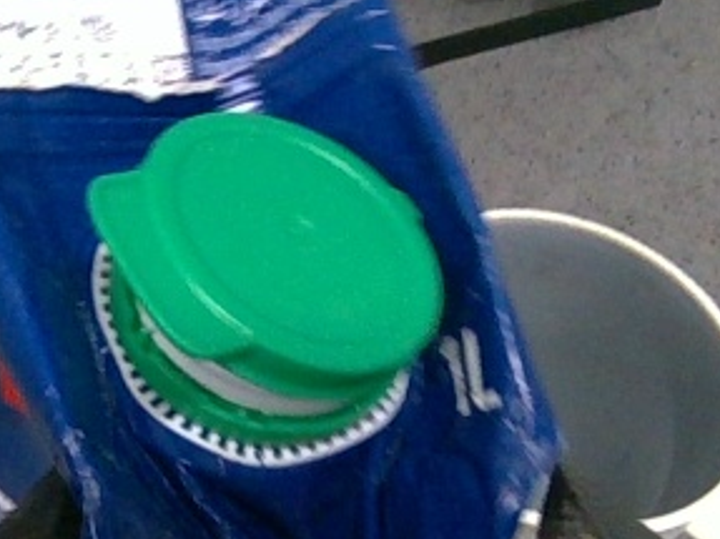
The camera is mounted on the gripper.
What's the range from the camera to the point at (688, 1) in millimeters? Reply in plain English.
Answer:
488 mm or so.
How far back from the lens is the point at (513, 229) in millimeters? Reply in plain English.
Answer:
Its depth is about 242 mm.
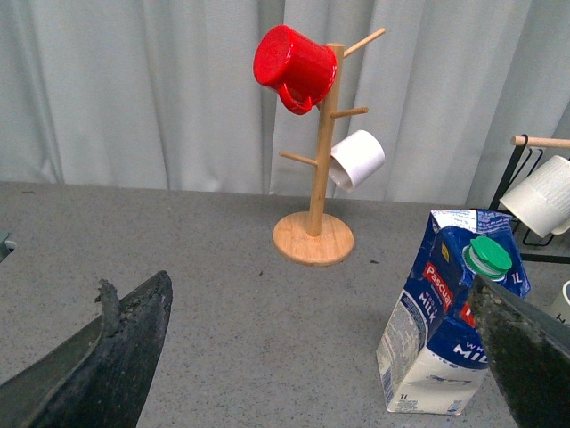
What's the range from the camera to the point at (535, 327) in millimeters? Reply in plain English.
Answer:
76 mm or so.
How far back from the lens is the point at (281, 94) in millimeters? Reply in plain English.
Answer:
Its depth is about 383 mm.
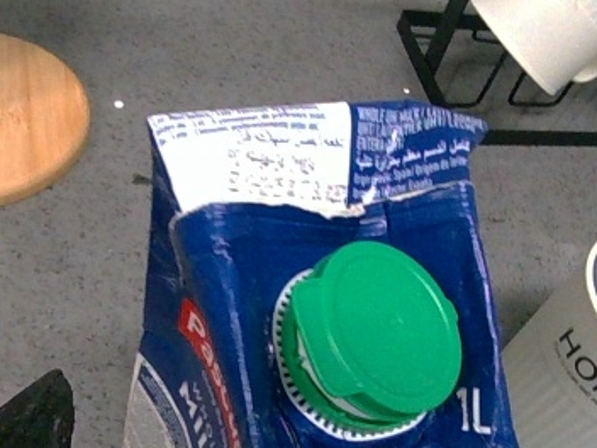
What's the range from the camera to the point at (61, 377) in millimeters? Reply in plain English.
Answer:
96 mm or so.
How far back from the lens is the point at (70, 22) in millimeters? Reply in plain English.
Answer:
Its depth is about 449 mm.
